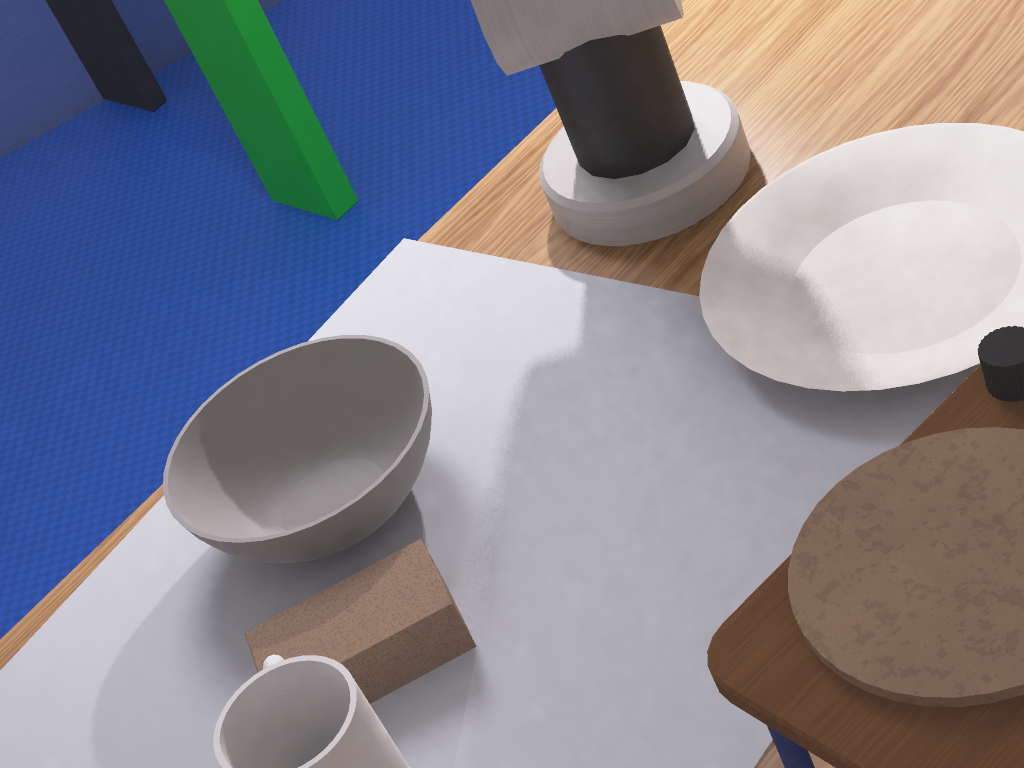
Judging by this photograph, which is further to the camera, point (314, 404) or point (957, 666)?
point (314, 404)

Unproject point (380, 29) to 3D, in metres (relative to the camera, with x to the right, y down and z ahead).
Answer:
(-0.231, -0.623, 3.293)

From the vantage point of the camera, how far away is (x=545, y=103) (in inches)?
114.95

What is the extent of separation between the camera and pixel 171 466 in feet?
3.467

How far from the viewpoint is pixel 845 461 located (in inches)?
37.69

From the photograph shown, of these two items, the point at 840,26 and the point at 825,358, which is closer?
the point at 825,358

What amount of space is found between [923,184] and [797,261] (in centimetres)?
8.7

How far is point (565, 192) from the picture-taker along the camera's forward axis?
1163 mm

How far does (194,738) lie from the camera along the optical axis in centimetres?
97.5

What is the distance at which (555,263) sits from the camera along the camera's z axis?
3.847ft

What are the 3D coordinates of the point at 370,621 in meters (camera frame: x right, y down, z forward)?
(-0.071, 0.119, 0.942)

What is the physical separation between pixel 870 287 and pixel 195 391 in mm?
1761

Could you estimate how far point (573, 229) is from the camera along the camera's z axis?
1.171 m

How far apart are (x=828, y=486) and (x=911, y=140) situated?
0.849ft

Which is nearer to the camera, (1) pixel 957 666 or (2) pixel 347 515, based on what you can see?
(1) pixel 957 666

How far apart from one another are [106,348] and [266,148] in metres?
0.390

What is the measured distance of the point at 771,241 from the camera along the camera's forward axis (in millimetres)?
1091
